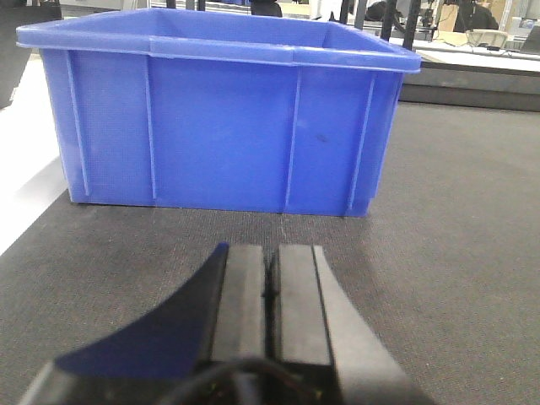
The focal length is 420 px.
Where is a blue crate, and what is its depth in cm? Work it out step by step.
Position in the image: (184, 109)
Edges: (52, 102), (392, 119)
Apparent size = sqrt((392 - 52)^2 + (119 - 102)^2) = 340 px
Actual size ≈ 31.4 cm
Depth = focal length * actual size / apparent size = 420 * 31.4 / 340 = 38.8 cm
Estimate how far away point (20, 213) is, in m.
0.414
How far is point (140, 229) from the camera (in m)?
0.396
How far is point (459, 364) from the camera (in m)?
0.270
